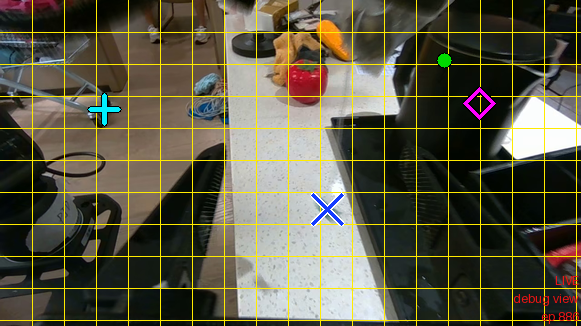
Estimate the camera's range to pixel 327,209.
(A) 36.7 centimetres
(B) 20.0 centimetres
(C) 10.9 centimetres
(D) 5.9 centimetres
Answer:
(A)
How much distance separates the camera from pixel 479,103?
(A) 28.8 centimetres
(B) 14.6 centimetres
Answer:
(A)
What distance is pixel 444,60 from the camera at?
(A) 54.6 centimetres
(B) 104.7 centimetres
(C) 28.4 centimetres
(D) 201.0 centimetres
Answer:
(C)
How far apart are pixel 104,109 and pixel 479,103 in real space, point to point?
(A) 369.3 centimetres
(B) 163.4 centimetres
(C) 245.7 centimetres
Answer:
(C)
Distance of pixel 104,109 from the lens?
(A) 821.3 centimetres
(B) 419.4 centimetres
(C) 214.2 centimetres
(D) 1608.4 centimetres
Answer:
(C)
